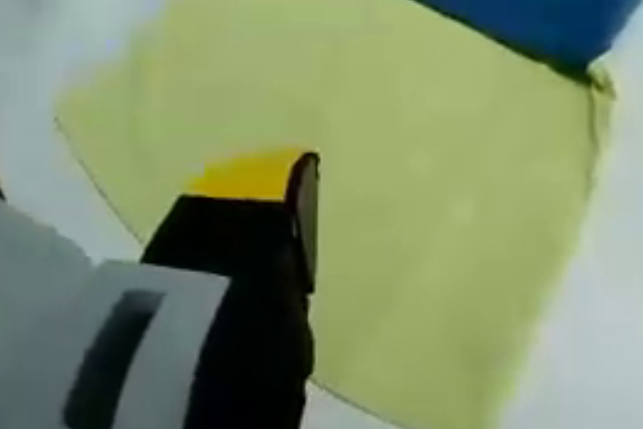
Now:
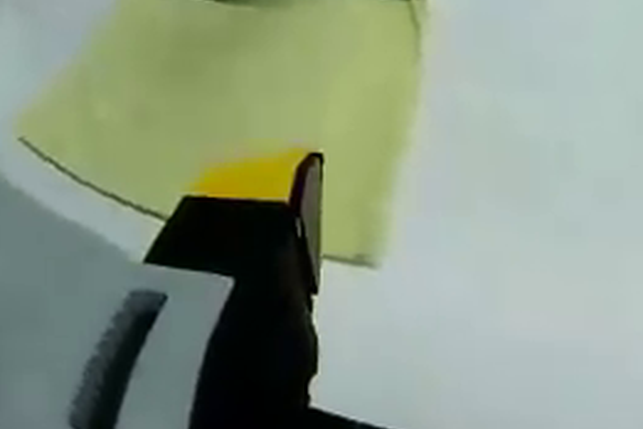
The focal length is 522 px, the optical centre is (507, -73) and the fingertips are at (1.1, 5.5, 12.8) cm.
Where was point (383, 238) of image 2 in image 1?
[497, 418]
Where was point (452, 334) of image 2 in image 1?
out of view
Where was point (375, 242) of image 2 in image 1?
[487, 426]
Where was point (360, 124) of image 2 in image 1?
[491, 249]
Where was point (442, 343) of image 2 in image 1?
out of view
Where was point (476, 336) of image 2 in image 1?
out of view
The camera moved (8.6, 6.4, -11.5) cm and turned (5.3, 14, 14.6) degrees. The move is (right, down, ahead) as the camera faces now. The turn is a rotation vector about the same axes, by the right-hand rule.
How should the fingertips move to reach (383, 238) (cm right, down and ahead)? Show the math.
Match in image 1: (497, 418)
Lens distortion: too large to triangulate
Estimated depth ≈ 25.3 cm
Right of the camera ≈ -7.1 cm
Down from the camera ≈ 17.7 cm
Offset = (right, down, depth) − fingertips = (-7.1, 17.7, 25.3) − (1.1, 5.5, 12.8) = (-8.2, 12.2, 12.5) cm
Between the fingers? no
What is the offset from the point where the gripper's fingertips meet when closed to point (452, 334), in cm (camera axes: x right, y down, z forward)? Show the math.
Match in image 1: out of view, so can't triangulate
Estimated depth ≈ 20.2 cm
Right of the camera ≈ -2.8 cm
Down from the camera ≈ 20.4 cm
Offset = (right, down, depth) − fingertips = (-2.8, 20.4, 20.2) − (1.1, 5.5, 12.8) = (-3.9, 14.9, 7.4) cm
Between the fingers? no
